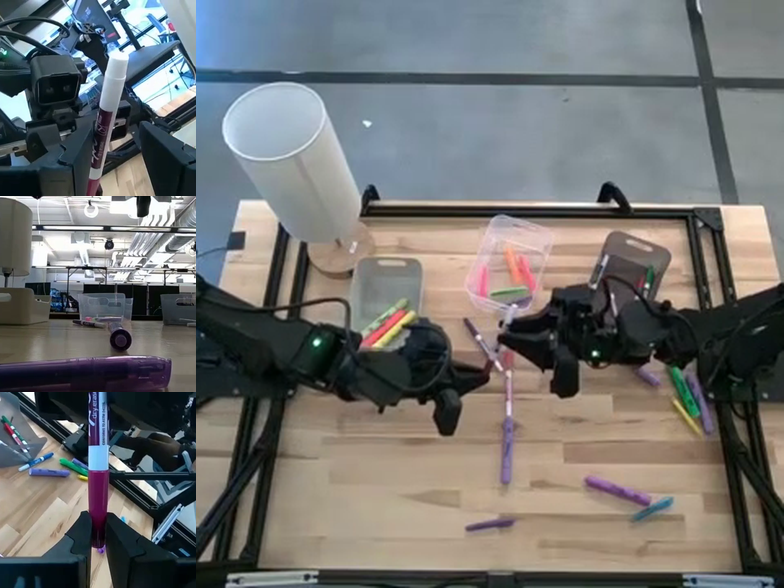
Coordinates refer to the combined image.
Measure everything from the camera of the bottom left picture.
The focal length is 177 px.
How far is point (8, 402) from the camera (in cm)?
50.2
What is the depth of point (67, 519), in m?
0.443
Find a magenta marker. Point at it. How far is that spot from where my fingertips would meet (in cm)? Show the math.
Where the fingertips would meet: at (100, 522), depth ~ 11.0 cm
Magenta marker: at (96, 473), depth ~ 9.3 cm
Forward = object depth - fingertip depth = 9.3 - 11.0 = -1.7 cm
Right of the fingertips ~ -0.3 cm
Down from the fingertips ~ -2.8 cm
Total distance = sqrt(forward**2 + right**2 + down**2) = sqrt((-1.7)**2 + (-0.3)**2 + (-2.8)**2) = 3.3 cm
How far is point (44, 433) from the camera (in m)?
0.601
